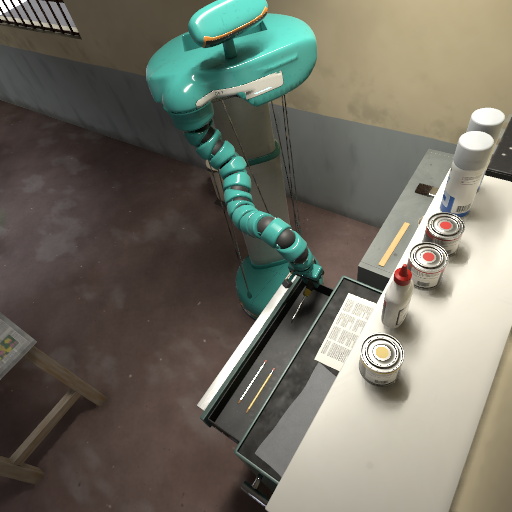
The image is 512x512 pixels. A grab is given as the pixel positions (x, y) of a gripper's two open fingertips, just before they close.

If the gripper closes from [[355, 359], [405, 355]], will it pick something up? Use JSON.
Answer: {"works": true}

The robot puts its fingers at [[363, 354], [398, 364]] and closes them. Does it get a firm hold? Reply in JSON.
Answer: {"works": false, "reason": "too_narrow"}

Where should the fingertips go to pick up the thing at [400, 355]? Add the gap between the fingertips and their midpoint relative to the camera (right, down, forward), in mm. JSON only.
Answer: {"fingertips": [[355, 352], [407, 366]], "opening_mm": 90, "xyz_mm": [225, 186, 712]}

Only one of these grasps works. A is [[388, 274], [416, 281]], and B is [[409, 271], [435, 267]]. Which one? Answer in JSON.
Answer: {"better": "A", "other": "finger_hits_object"}

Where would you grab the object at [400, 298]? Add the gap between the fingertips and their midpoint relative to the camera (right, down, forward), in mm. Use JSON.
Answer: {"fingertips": [[386, 274], [417, 282]], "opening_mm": 51, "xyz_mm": [254, 39, 687]}

